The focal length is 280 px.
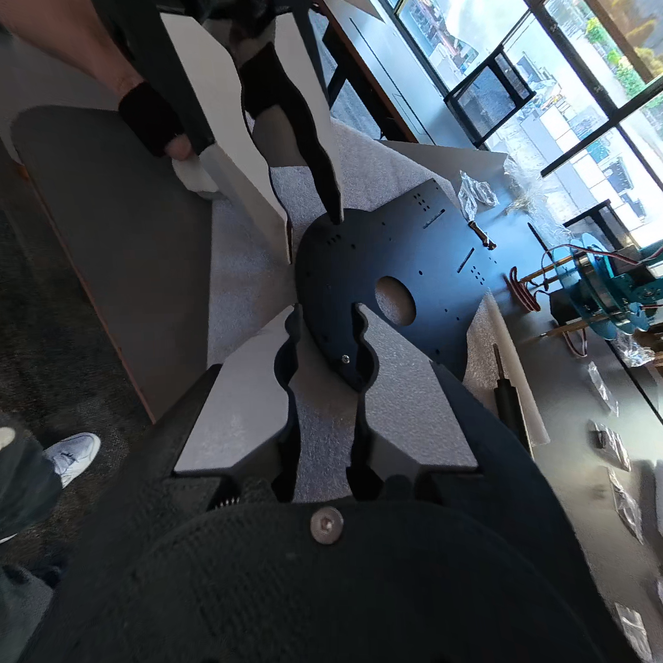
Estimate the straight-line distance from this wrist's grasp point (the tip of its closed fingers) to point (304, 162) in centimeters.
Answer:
10.1

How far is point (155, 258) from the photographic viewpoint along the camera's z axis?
138mm

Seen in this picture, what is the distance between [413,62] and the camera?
1827 millimetres

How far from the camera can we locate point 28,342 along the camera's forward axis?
0.863 metres

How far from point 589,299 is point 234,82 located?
374mm

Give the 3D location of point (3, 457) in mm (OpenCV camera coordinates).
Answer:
(-381, 146, 323)

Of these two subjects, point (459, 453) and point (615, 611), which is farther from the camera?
point (615, 611)

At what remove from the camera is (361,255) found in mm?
202

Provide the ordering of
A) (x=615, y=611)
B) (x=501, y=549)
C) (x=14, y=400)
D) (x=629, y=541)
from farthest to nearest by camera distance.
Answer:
(x=14, y=400)
(x=629, y=541)
(x=615, y=611)
(x=501, y=549)

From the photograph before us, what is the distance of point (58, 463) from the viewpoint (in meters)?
0.742

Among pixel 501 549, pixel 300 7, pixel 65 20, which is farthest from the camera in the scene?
pixel 300 7

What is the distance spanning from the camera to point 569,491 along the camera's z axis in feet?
0.800

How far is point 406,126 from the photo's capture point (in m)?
1.358

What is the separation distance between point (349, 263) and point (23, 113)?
179mm

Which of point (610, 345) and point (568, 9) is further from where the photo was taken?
point (568, 9)

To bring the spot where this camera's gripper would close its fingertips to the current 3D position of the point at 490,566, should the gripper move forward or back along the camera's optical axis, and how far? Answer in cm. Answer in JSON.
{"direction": "back", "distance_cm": 10.8}

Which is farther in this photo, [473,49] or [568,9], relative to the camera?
[473,49]

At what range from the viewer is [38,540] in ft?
2.387

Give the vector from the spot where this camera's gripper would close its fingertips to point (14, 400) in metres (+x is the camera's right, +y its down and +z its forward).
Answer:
(-0.914, 0.212, 0.650)

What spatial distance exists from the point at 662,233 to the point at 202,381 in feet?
12.541

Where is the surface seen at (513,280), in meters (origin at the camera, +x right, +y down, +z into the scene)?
(0.225, -0.063, 0.343)

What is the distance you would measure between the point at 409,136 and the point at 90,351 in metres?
1.632

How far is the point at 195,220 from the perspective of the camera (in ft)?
0.513

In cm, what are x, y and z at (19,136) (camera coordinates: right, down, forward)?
(-14.3, -8.9, 12.7)

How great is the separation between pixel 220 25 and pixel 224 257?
10.6 cm

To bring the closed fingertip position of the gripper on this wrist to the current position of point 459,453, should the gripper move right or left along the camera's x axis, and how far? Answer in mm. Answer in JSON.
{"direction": "right", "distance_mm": 32}

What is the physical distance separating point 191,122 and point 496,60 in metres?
2.826
